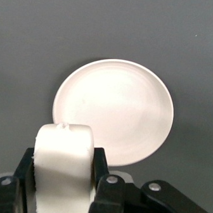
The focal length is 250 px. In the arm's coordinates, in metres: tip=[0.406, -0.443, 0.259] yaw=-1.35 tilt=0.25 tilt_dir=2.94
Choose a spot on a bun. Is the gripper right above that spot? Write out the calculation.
Bun: pixel (64, 175)
Spot straight below the gripper: (65, 172)
Offset right in the picture ≈ 0.004 m
Offset up in the picture ≈ 0.016 m
Picture right, in the arm's axes = (cos(yaw), sin(yaw)) = (cos(-1.35), sin(-1.35)) = (0.219, -0.976)
Picture up, in the arm's axes = (-sin(yaw), cos(yaw)) = (0.976, 0.219)
Move = offset right · picture right + offset up · picture up = 0.004 · (0.219, -0.976) + 0.016 · (0.976, 0.219) = (0.016, 0.000) m
New position = tip + move = (0.406, -0.443) + (0.016, 0.000) = (0.422, -0.443) m
Distance to move = √(0.016² + 0.000²) = 0.016 m
Lined up (within 0.02 m)? 0.016 < 0.02, so yes
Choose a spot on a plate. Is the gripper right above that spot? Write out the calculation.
Plate: pixel (117, 108)
Spot straight below the gripper: (65, 172)
Offset right in the picture ≈ 0.046 m
Offset up in the picture ≈ -0.071 m (measured in the arm's xy plane; from this camera angle, the point appears above the landing spot)
Picture right, in the arm's axes = (cos(yaw), sin(yaw)) = (cos(-1.35), sin(-1.35)) = (0.219, -0.976)
Picture up, in the arm's axes = (-sin(yaw), cos(yaw)) = (0.976, 0.219)
Move = offset right · picture right + offset up · picture up = 0.046 · (0.219, -0.976) + (-0.071) · (0.976, 0.219) = (-0.059, -0.060) m
New position = tip + move = (0.406, -0.443) + (-0.059, -0.060) = (0.347, -0.503) m
Distance to move = √((-0.059)² + (-0.060)²) = 0.084 m
Lined up (within 0.02 m)? 0.084 ≥ 0.02, so no
